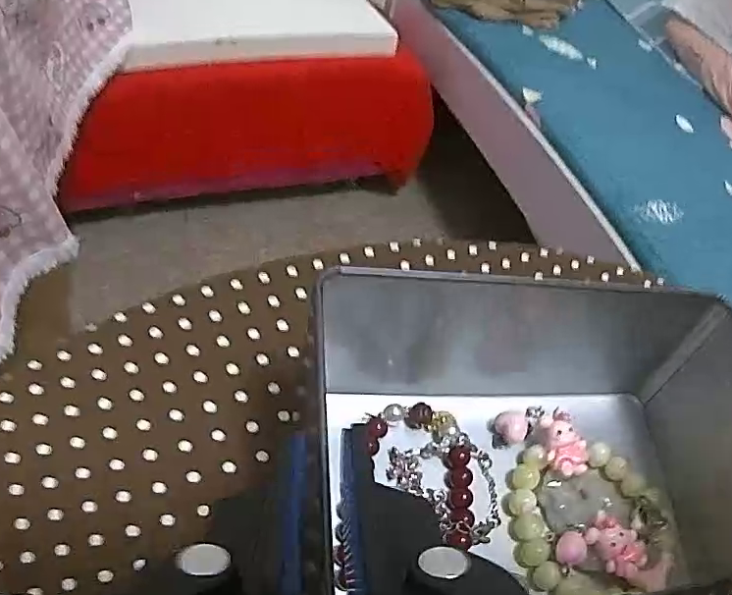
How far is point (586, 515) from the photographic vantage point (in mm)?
189

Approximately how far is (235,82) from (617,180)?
67.5 cm

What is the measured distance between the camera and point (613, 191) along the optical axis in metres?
0.85

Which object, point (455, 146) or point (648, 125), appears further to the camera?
point (455, 146)

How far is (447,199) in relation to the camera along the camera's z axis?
1430 mm

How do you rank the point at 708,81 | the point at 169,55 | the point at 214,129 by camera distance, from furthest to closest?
1. the point at 708,81
2. the point at 214,129
3. the point at 169,55

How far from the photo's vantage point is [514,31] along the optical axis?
1.14m

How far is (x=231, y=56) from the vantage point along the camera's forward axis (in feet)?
3.38

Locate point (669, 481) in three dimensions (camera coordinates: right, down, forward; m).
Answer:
(0.116, 0.069, 0.202)

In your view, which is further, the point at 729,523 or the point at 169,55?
the point at 169,55

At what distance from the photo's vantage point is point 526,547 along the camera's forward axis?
0.18 metres

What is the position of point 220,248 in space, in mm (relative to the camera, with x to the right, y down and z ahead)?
(-294, -98, 1203)

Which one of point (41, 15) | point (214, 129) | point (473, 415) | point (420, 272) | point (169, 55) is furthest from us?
point (214, 129)

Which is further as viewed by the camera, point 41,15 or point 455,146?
point 455,146

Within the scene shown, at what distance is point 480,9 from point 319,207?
0.56m

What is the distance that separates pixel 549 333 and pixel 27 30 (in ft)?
2.47

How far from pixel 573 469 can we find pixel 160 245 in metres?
1.10

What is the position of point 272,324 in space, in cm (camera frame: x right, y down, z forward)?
(-3.6, 1.0, 23.2)

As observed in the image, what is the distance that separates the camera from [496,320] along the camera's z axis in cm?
18.9

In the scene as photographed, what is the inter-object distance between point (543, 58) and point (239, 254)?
0.72 metres

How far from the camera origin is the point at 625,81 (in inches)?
43.79

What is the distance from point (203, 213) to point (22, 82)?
66.7 cm

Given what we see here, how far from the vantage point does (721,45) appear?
114.9 cm
